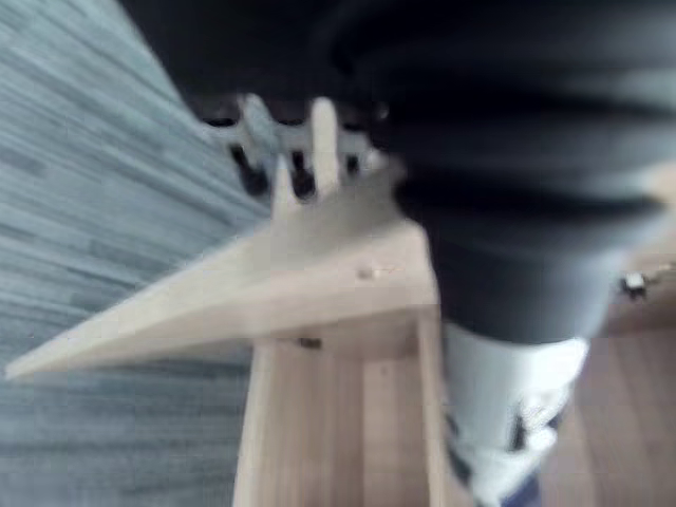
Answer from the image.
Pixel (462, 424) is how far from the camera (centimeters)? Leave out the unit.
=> 11.6
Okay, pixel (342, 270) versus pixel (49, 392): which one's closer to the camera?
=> pixel (342, 270)
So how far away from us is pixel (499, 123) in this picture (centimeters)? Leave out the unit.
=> 4.5
